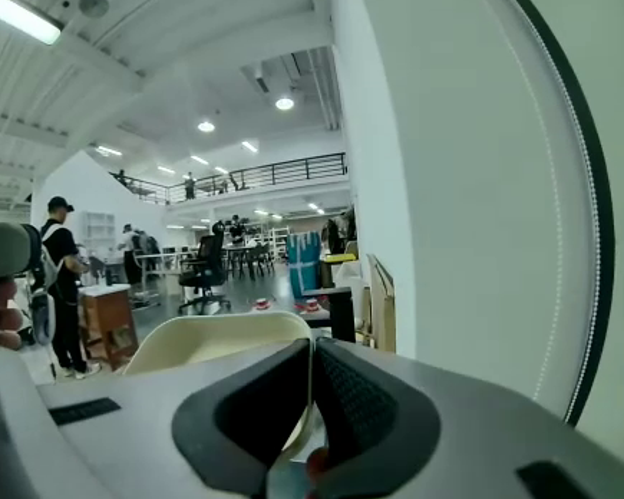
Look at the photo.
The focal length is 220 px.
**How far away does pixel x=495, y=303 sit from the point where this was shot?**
16.6 cm

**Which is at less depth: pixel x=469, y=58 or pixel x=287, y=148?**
pixel x=469, y=58

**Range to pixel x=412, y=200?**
17.5 cm

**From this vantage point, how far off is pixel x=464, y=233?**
16.8 cm

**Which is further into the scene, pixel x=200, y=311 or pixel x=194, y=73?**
pixel x=200, y=311

